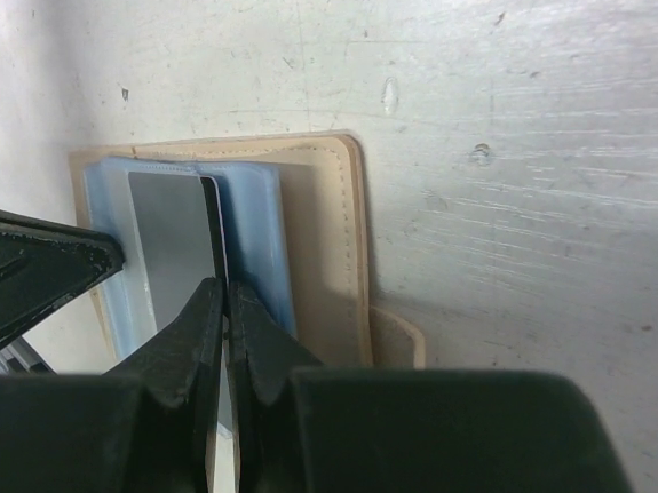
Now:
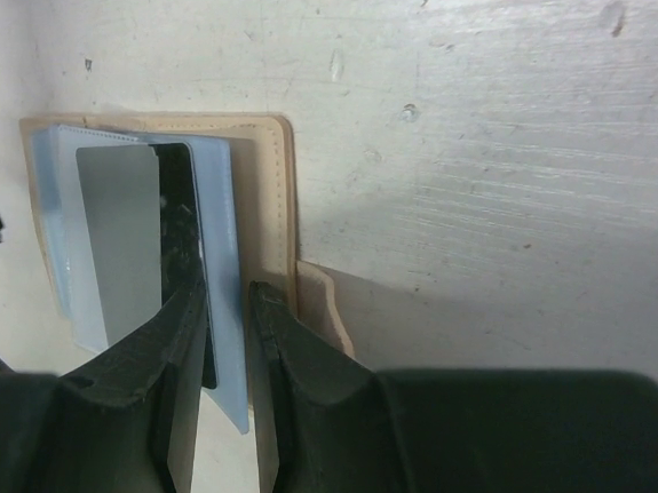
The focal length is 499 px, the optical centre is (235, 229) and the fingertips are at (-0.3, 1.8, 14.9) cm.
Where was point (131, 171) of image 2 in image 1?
[182, 199]
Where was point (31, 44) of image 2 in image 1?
[72, 73]
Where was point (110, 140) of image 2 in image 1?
[158, 170]
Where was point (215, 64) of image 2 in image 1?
[253, 94]
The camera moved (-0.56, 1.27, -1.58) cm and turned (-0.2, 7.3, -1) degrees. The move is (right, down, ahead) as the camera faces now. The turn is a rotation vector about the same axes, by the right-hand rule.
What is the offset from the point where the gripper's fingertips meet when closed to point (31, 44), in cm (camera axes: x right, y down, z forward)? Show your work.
Same point in image 1: (72, 73)
Lens distortion: small
Without the rotation = (72, 73) rotated by (0.2, -7.3, 1) degrees = (1, 59)
Parallax in x = 1 − 31 = -30 px
Pixels from centre = 1 − 235 = -234 px
Depth = (focal length × move right − pixels from centre × move ahead) / parallax = (499 × (-0.56) − (-234) × (-1.58)) / (-30) = (-279.44 − 369.72) / (-30) = -649.16 / (-30) = 21.6 cm
Right of the camera = (x − centre x) × depth / focal length = (31 − 235) × 21.6 / 499 = -8.8 cm
Down from the camera = (y − centre y) × depth / focal length = (44 − 229) × 21.6 / 499 = -8.0 cm
From the fingertips = (right, down, depth) − fingertips = (-8.8, -8.0, 21.6) − (-0.3, 1.8, 14.9) = (-8.5, -9.8, 6.7) cm
If I closed now, would that point be between the fingertips? no
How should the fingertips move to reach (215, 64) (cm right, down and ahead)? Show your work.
Same point in image 1: (253, 94)
Lens distortion: small
Without the rotation = (253, 94) rotated by (0.2, -7.3, 1) degrees = (192, 91)
Parallax in y = 91 − 64 = 27 px
Pixels from centre = 91 − 229 = -138 px
Depth = (focal length × move down − pixels from centre × move ahead) / parallax = (499 × 1.27 − (-138) × (-1.58)) / 27 = (633.73 − 218.04) / 27 = 415.69 / 27 = 15.4 cm
Right of the camera = (x − centre x) × depth / focal length = (215 − 235) × 15.4 / 499 = -0.6 cm
Down from the camera = (y − centre y) × depth / focal length = (64 − 229) × 15.4 / 499 = -5.1 cm
From the fingertips = (right, down, depth) − fingertips = (-0.6, -5.1, 15.4) − (-0.3, 1.8, 14.9) = (-0.3, -6.9, 0.5) cm
If I closed now, would that point be between the fingertips? no
